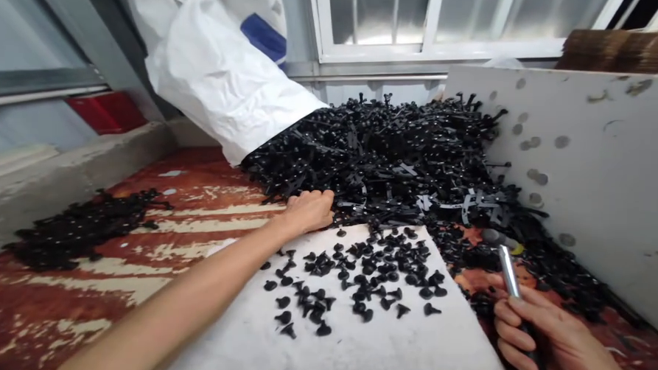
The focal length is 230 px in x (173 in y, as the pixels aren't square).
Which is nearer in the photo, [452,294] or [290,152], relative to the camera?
[452,294]

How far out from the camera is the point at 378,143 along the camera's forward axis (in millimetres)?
510

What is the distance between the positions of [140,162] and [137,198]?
25.7 centimetres

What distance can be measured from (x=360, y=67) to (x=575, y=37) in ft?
1.852

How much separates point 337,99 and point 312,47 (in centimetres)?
21.5

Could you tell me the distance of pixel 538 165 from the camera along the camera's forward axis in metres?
0.352

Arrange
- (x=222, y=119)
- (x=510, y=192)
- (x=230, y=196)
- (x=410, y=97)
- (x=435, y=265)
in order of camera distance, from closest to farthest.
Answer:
(x=435, y=265), (x=510, y=192), (x=222, y=119), (x=230, y=196), (x=410, y=97)

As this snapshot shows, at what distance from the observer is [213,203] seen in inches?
21.20

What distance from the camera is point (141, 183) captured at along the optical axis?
652mm

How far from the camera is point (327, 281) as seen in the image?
12.07 inches

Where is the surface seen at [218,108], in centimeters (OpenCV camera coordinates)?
(-20.4, -18.9, 45.0)

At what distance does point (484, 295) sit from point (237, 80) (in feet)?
1.993

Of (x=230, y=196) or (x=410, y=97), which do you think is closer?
(x=230, y=196)

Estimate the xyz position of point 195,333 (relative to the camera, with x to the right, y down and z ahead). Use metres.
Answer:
(-0.111, 0.165, 0.207)

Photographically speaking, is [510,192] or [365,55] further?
[365,55]

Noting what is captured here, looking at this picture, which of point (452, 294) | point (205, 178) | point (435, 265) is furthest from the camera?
point (205, 178)

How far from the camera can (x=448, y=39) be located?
686 millimetres

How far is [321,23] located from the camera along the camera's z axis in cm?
68.7

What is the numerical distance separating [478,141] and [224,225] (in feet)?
1.935

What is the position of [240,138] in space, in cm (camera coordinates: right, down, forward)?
(-17.3, -12.2, 47.4)

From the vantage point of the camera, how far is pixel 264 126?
47.0cm

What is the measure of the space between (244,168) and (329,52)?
0.562 m

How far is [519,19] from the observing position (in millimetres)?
643
